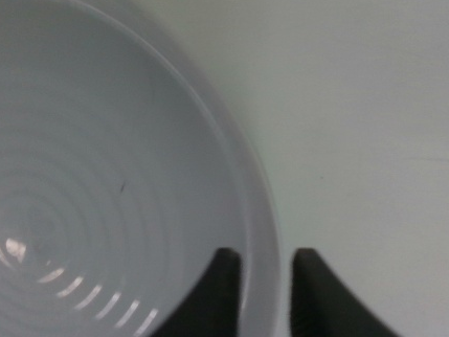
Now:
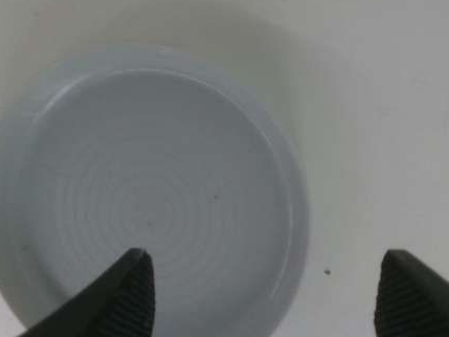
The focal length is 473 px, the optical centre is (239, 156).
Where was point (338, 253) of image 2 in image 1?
[324, 242]
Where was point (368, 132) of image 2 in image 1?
[336, 57]
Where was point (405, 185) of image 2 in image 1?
[403, 127]
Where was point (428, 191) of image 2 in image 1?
[439, 128]
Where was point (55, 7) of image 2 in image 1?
out of view
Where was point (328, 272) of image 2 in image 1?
hidden
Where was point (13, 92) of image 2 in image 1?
out of view
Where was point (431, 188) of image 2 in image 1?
[443, 124]
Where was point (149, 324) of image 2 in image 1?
on the gripper
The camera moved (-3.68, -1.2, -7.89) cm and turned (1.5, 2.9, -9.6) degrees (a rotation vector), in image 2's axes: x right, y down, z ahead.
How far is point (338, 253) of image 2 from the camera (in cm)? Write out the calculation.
Same point in image 1: (324, 242)
Lens distortion: small
Without the rotation = (324, 242) rotated by (-1.5, -2.9, 9.6) degrees = (284, 265)
Disparity in x = 284 - 338 = -54 px
Pixels from centre = 284 - 239 = 45 px
Depth = (focal length * move right - pixels from centre * move ahead) / disparity = (473 * (-3.68) - 45 * (-7.89)) / (-54) = (-1740.64 - (-355.05)) / (-54) = -1385.59 / (-54) = 25.7 cm
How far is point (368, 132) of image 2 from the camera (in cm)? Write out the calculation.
Same point in image 1: (336, 57)
Lens distortion: small
Without the rotation = (336, 57) rotated by (-1.5, -2.9, 9.6) degrees = (325, 86)
Disparity in y = 86 - 132 = -46 px
Pixels from centre = 86 - 156 = -70 px
Depth = (focal length * move down - pixels from centre * move ahead) / disparity = (473 * (-1.2) - (-70) * (-7.89)) / (-46) = (-567.6 - 552.3) / (-46) = -1119.9 / (-46) = 24.3 cm
